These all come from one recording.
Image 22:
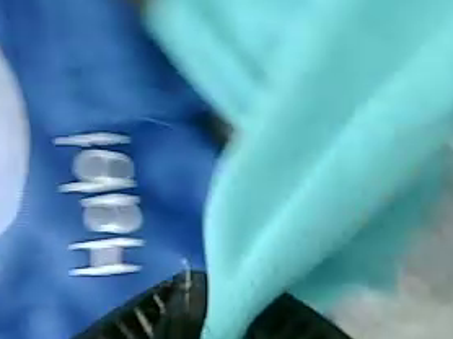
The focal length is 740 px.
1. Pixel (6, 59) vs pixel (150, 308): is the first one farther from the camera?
yes
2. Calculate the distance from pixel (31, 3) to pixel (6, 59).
~2.4 cm
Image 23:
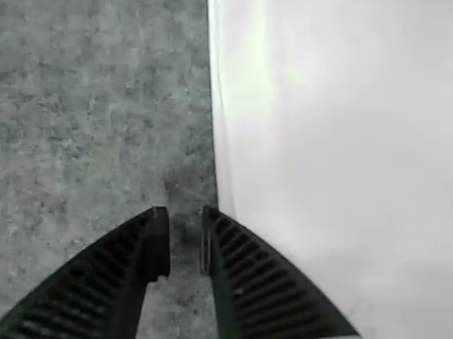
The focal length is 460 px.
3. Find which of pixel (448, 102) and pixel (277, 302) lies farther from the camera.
pixel (448, 102)
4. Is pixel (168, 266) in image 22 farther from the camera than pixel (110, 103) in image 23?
yes
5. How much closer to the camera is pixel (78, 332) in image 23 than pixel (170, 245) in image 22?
19.7 cm
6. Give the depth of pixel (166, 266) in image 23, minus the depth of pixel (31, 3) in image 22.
-16.2 cm
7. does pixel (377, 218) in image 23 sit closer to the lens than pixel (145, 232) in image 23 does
no
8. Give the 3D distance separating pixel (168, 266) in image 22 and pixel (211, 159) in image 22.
~4.4 cm
